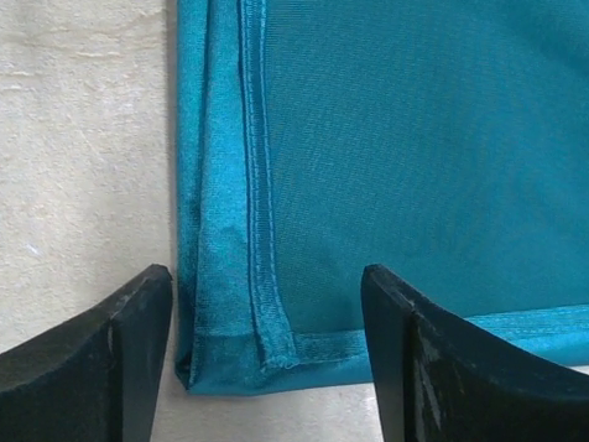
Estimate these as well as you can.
depth to point (313, 377): 15.8 centimeters
camera range to point (540, 109): 18.1 centimeters
camera range to point (369, 308): 14.0 centimeters
distance from camera to point (196, 39): 14.9 centimeters
depth at point (363, 191): 16.2 centimeters
point (137, 160) depth estimate: 15.1 centimeters
